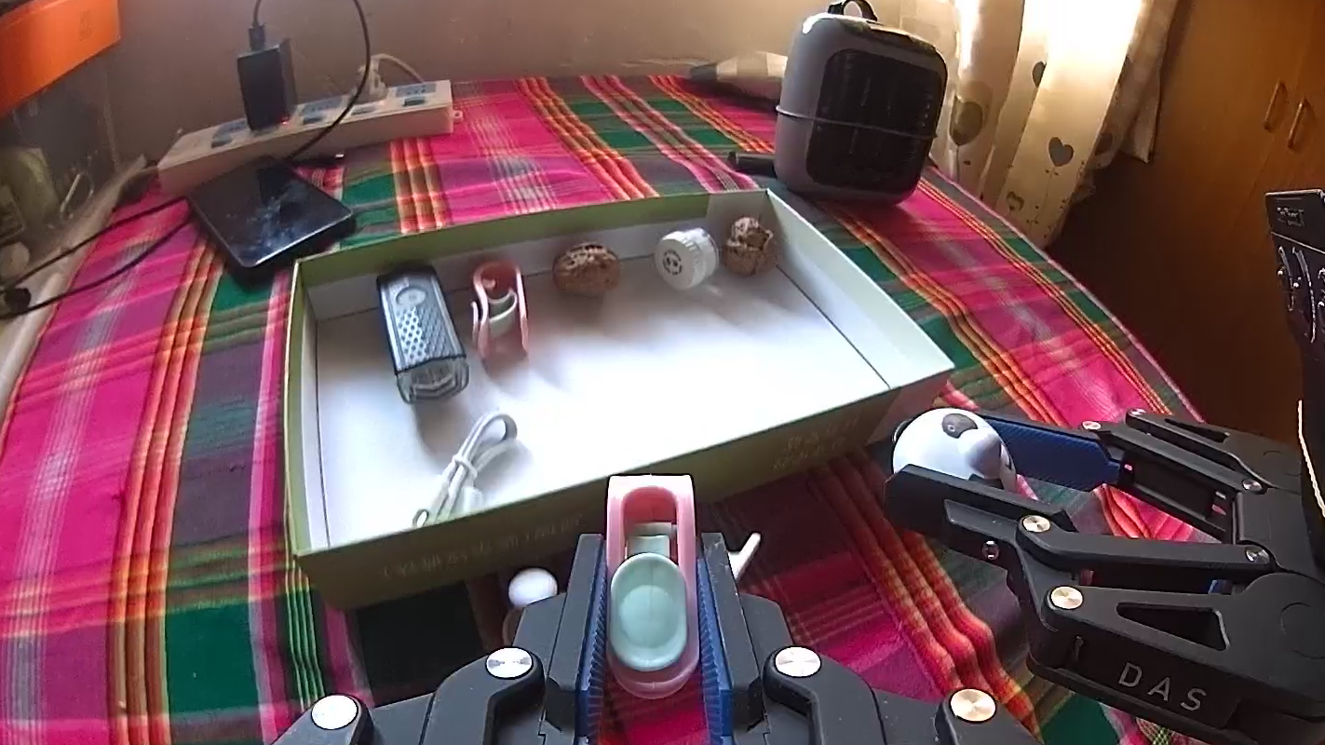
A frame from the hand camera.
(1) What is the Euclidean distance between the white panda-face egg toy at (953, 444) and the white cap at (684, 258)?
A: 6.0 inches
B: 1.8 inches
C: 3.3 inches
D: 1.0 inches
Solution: A
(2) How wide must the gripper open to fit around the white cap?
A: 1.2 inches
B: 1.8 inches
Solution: A
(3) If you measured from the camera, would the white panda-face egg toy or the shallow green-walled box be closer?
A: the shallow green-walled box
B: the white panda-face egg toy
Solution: B
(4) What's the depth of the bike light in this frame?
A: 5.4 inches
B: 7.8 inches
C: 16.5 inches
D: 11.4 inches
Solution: B
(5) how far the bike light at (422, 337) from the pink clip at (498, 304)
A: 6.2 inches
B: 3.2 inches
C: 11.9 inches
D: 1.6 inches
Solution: D
